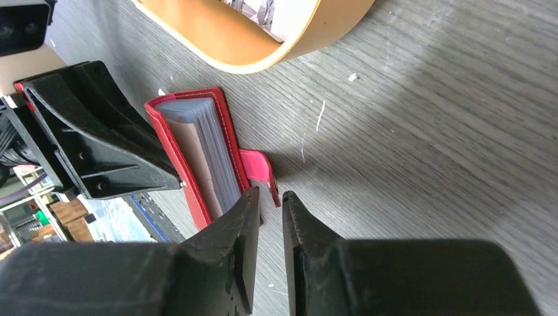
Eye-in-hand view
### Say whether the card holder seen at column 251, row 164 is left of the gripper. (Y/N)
Y

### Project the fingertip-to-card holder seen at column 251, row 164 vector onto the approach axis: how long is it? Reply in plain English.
The approach depth from the fingertips to the card holder seen at column 251, row 164 is about 35 mm.

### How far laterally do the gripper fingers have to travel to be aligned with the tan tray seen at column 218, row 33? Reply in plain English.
I need to move sideways to line up with the tan tray, and the move is 19 mm left.

